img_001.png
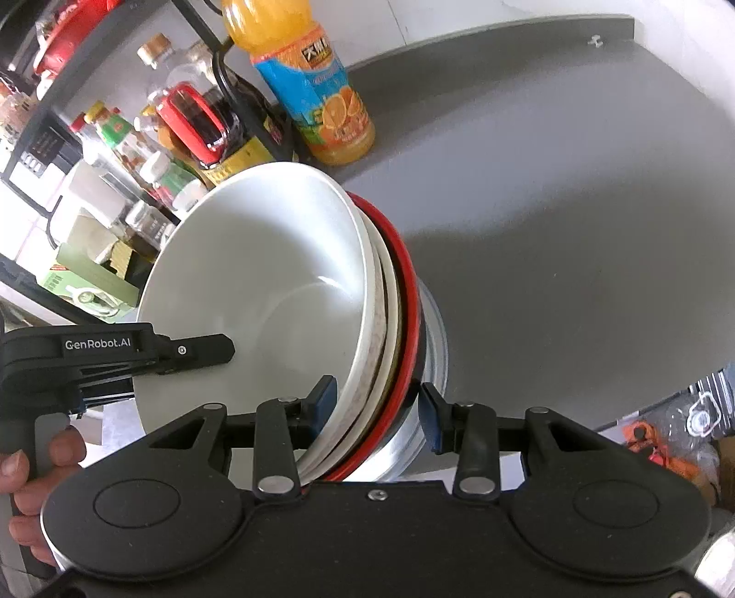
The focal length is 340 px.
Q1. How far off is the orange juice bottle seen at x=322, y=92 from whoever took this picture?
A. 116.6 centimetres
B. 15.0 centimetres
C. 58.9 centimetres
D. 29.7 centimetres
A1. D.

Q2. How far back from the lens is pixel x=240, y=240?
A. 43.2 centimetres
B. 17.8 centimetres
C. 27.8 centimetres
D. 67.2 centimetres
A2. B.

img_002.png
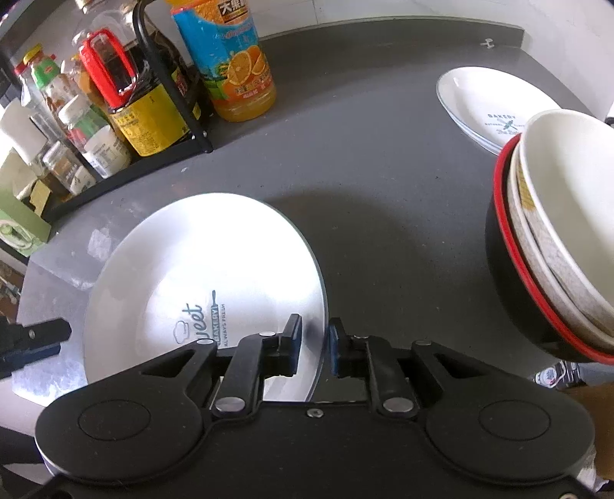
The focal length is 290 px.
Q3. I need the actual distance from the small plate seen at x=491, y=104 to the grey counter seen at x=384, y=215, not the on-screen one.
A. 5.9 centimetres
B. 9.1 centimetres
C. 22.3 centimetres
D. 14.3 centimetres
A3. C.

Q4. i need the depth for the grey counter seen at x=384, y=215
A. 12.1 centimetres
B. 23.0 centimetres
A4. B.

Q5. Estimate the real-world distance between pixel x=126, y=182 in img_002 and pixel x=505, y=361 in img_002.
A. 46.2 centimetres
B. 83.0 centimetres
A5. A.

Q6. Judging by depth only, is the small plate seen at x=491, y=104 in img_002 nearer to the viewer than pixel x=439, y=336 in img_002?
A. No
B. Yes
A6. A.

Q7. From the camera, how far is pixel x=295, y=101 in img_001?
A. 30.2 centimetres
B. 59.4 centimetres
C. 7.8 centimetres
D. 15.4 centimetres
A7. A.

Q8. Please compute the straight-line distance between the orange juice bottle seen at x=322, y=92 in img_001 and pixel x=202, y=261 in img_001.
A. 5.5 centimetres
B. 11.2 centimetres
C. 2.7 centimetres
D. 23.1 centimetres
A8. D.

